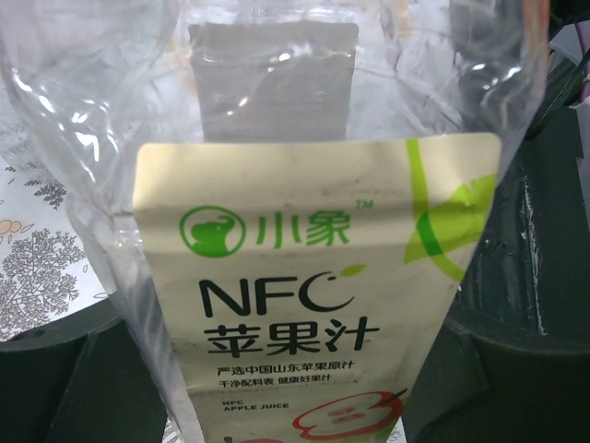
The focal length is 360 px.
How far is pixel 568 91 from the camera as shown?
360 millimetres

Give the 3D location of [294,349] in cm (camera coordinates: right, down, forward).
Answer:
(0.1, 2.4, 7.1)

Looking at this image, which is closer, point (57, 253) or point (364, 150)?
point (364, 150)

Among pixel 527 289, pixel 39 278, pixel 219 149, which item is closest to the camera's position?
pixel 219 149

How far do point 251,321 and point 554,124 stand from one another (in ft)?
1.363

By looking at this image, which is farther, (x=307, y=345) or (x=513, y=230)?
(x=513, y=230)

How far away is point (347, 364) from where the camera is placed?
75 mm

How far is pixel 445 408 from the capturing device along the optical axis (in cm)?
8.5

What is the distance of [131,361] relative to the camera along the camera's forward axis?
91mm

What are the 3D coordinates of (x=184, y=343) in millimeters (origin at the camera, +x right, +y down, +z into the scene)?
(-20, 23, 69)

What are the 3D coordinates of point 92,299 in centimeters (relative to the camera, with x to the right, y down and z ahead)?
(-13.0, 5.0, 23.9)

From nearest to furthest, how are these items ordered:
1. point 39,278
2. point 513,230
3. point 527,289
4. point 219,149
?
1. point 219,149
2. point 39,278
3. point 527,289
4. point 513,230

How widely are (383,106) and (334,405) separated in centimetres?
6.9

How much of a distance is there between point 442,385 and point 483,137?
62 millimetres

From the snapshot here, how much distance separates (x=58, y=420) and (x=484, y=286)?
0.947ft

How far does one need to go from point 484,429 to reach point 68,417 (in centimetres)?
8.1

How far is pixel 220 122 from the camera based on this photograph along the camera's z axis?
0.048m

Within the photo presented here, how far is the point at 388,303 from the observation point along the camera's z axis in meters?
0.065

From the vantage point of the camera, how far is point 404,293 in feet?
0.209

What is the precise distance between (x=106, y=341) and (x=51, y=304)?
194 millimetres

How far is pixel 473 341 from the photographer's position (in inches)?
2.84

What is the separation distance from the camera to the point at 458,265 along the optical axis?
60mm
